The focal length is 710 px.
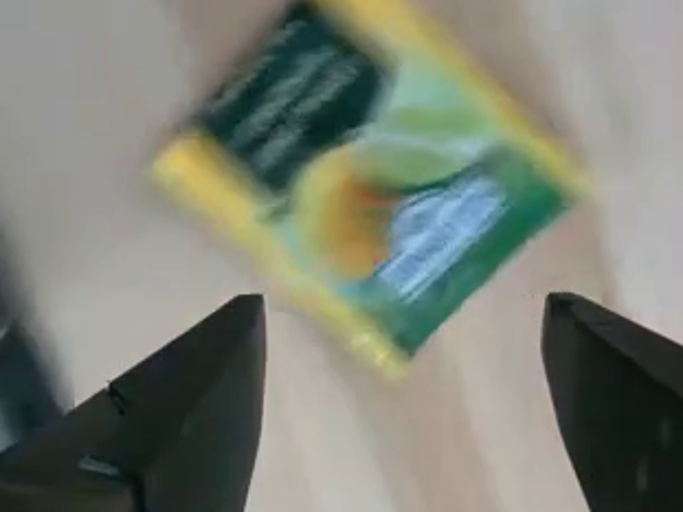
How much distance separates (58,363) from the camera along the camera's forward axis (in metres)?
0.186

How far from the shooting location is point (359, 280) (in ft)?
0.552

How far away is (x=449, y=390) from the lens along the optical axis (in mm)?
178

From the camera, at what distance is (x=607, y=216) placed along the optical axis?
0.535ft

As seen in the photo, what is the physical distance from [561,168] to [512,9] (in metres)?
0.037

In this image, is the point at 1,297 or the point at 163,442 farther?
the point at 1,297

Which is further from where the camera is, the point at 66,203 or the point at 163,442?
the point at 66,203

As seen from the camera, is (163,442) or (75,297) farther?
(75,297)

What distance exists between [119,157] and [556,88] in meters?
0.102

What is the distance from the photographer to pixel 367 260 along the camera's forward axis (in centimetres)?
16.7

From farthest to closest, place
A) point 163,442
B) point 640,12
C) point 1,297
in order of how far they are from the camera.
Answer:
point 1,297 > point 640,12 > point 163,442

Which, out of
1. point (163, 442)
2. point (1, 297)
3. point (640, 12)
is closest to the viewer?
point (163, 442)

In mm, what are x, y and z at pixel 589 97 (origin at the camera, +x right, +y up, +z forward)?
(55, 35, 156)

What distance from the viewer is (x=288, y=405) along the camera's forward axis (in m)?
0.183

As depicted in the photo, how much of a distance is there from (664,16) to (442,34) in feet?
0.157

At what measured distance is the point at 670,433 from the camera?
0.079 metres

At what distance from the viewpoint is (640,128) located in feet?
0.515

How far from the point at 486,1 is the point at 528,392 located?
0.306ft

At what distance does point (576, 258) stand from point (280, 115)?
76 mm

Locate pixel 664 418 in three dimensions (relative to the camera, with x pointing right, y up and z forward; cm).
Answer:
(3.6, -1.8, 7.9)

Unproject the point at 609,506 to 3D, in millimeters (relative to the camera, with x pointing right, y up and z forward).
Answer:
(35, -32, 94)

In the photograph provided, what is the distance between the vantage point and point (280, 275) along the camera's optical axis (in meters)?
0.172

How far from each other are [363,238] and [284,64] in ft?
0.141
